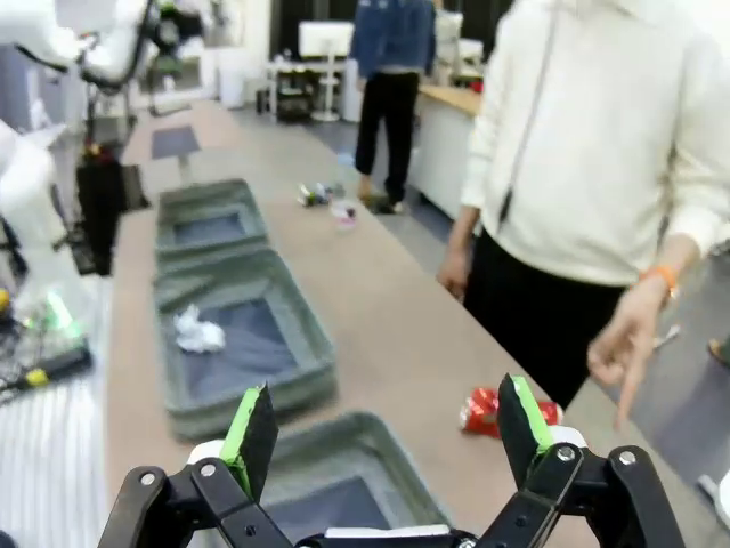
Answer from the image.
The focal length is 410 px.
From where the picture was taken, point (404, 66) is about 2.38 m away.
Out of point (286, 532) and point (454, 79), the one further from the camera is point (454, 79).
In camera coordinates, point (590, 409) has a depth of 1.66 m.
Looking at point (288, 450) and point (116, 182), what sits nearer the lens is point (288, 450).
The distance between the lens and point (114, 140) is 1.86 m.
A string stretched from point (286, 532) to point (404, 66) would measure 2.60 m.
